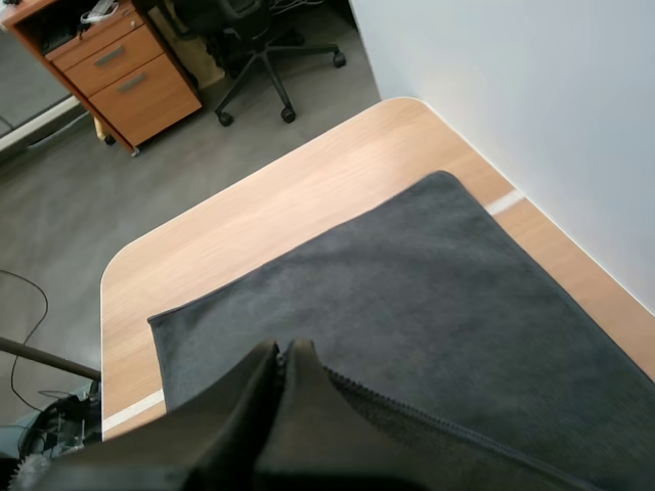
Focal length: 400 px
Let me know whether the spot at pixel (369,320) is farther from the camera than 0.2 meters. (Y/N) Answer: Y
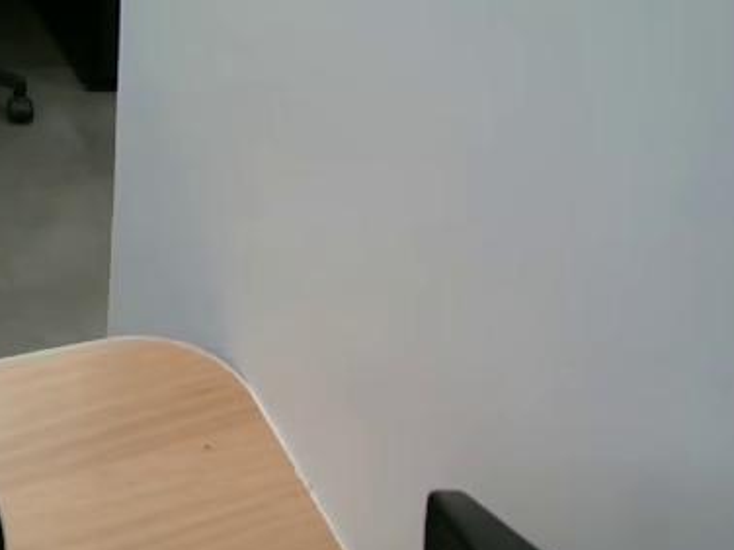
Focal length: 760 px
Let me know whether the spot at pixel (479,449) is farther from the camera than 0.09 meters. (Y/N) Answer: Y
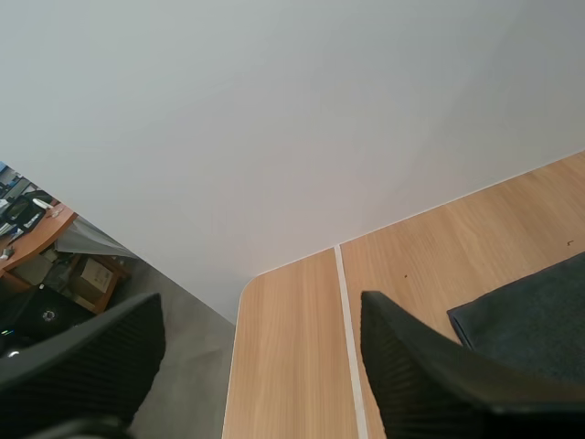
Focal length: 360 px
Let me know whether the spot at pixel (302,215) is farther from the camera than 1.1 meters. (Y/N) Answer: N
